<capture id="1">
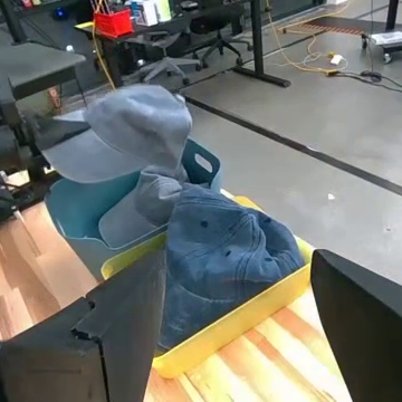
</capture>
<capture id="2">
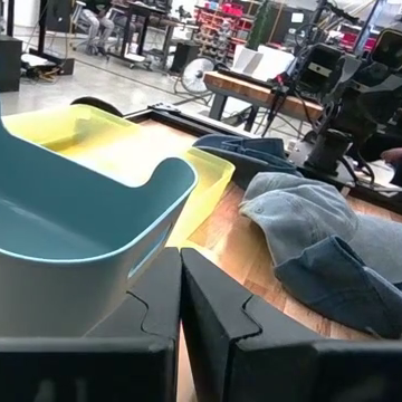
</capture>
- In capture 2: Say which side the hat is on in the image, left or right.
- right
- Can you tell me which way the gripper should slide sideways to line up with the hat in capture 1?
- left
